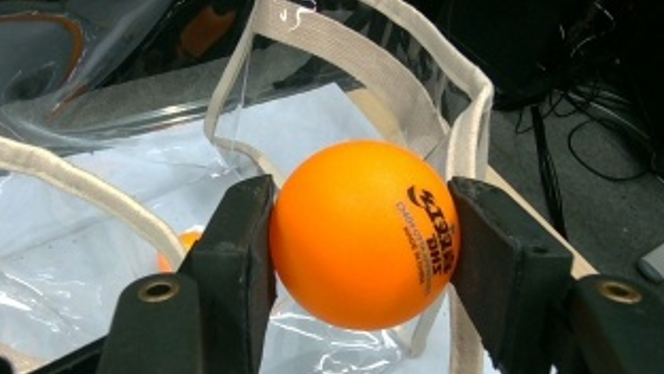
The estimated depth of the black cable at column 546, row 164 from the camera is 1421 millimetres.
